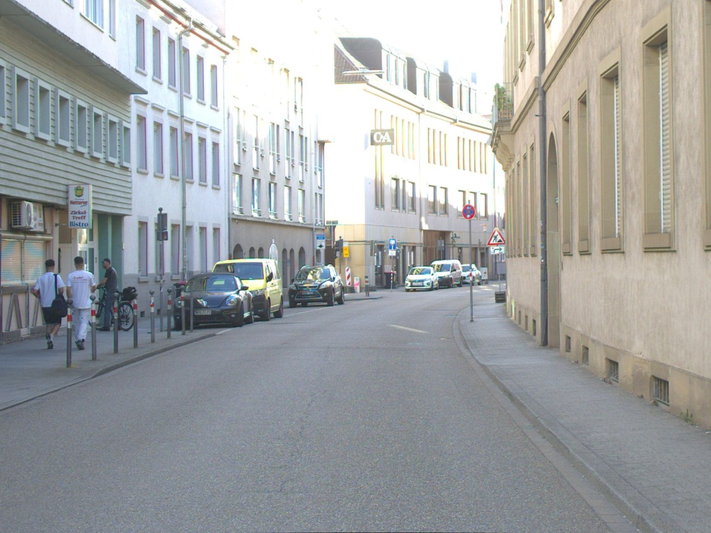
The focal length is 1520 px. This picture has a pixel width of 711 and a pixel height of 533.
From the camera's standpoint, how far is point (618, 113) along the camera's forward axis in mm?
19168

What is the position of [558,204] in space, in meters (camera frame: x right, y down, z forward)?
(3.85, -1.18, 28.77)

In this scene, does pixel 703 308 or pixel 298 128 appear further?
pixel 298 128

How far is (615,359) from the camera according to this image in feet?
62.9

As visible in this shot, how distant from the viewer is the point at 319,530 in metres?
9.11

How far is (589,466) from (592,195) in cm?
1077

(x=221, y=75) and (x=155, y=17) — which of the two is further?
(x=221, y=75)

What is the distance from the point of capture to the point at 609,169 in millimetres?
19875

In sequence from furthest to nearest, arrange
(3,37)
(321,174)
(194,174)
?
(321,174), (194,174), (3,37)

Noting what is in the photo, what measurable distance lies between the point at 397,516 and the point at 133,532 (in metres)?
1.73

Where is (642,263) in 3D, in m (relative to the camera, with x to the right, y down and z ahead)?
(3.30, -0.04, 17.48)

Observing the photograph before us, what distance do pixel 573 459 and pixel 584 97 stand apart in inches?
463

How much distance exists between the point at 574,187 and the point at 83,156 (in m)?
13.6

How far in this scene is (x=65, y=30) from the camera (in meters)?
30.9

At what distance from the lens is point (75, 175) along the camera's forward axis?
111 feet

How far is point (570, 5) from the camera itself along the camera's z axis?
85.7 ft

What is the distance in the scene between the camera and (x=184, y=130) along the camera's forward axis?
160 feet

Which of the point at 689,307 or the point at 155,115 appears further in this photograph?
the point at 155,115

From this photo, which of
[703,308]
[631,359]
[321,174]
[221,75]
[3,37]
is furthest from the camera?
[321,174]

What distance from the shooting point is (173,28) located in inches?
1873

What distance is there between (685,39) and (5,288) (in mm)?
17674

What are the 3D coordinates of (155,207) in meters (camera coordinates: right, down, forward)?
(-5.88, -1.73, 44.83)

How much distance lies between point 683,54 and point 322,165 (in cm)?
6057
